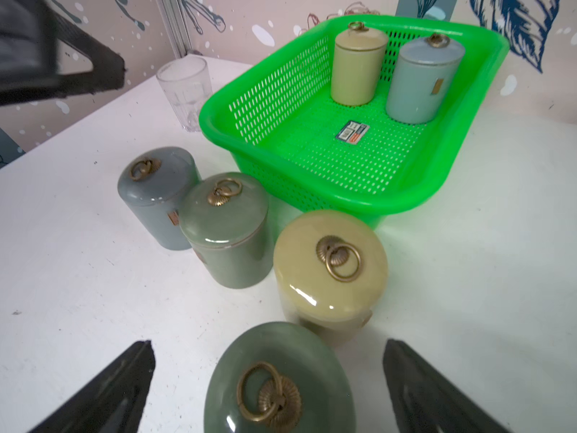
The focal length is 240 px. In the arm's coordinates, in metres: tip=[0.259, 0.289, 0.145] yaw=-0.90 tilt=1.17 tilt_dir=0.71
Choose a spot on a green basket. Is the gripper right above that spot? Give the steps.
Green basket: pixel (273, 118)
Where the gripper would land: (274, 372)
Error right in the image ~ 0.000 m
Error up in the image ~ 0.331 m
Image right, in the arm's axes = (cos(yaw), sin(yaw)) = (cos(-0.90), sin(-0.90)) = (0.622, -0.783)
Image up, in the arm's axes = (-sin(yaw), cos(yaw)) = (0.783, 0.622)
Move = error right * image right + error up * image up = 0.000 * (0.622, -0.783) + 0.331 * (0.783, 0.622) = (0.259, 0.206) m
Goal = tip + move = (0.259, 0.289) + (0.259, 0.206) = (0.518, 0.495) m
Length of the move = sqrt(0.259**2 + 0.206**2) = 0.331 m
Lined up (within 0.02 m)? 0.331 >= 0.02, so no
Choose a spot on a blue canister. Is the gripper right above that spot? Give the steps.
Blue canister: pixel (158, 179)
Where the gripper would land: (274, 372)
Error right in the image ~ -0.110 m
Error up in the image ~ 0.150 m
Image right, in the arm's axes = (cos(yaw), sin(yaw)) = (cos(-0.90), sin(-0.90)) = (0.622, -0.783)
Image up, in the arm's axes = (-sin(yaw), cos(yaw)) = (0.783, 0.622)
Move = error right * image right + error up * image up = -0.110 * (0.622, -0.783) + 0.150 * (0.783, 0.622) = (0.049, 0.179) m
Goal = tip + move = (0.259, 0.289) + (0.049, 0.179) = (0.308, 0.468) m
Length of the move = sqrt(0.049**2 + 0.179**2) = 0.186 m
Lined up (within 0.02 m)? 0.186 >= 0.02, so no
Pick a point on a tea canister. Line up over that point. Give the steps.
Tea canister: pixel (430, 57)
Where the gripper would land: (274, 372)
Error right in the image ~ 0.206 m
Error up in the image ~ 0.328 m
Image right, in the arm's axes = (cos(yaw), sin(yaw)) = (cos(-0.90), sin(-0.90)) = (0.622, -0.783)
Image up, in the arm's axes = (-sin(yaw), cos(yaw)) = (0.783, 0.622)
Move = error right * image right + error up * image up = 0.206 * (0.622, -0.783) + 0.328 * (0.783, 0.622) = (0.385, 0.043) m
Goal = tip + move = (0.259, 0.289) + (0.385, 0.043) = (0.644, 0.332) m
Length of the move = sqrt(0.385**2 + 0.043**2) = 0.387 m
Lined up before the move (within 0.02 m)? 0.387 >= 0.02, so no
